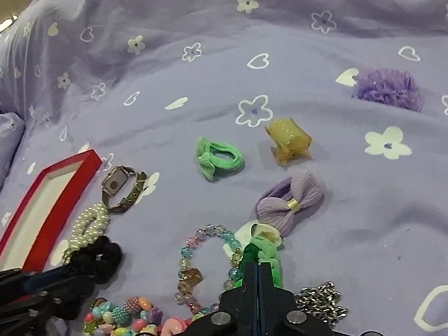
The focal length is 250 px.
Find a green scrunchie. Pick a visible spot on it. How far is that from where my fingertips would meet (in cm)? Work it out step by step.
Where the fingertips would meet: pixel (255, 273), depth ≈ 12.9 cm
Green scrunchie: pixel (209, 161), depth ≈ 21.8 cm
Forward = object depth - fingertip depth = 21.8 - 12.9 = 8.9 cm
Right of the fingertips ≈ -4.1 cm
Down from the fingertips ≈ -7.5 cm
Total distance = sqrt(forward^2 + right^2 + down^2) = sqrt(8.9^2 + (-4.1)^2 + (-7.5)^2) = 12.3 cm
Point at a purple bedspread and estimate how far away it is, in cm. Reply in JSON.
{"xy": [440, 230], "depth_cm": 13.5}
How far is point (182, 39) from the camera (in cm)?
40.0
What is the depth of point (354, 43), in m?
0.308
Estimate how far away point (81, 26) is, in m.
0.357
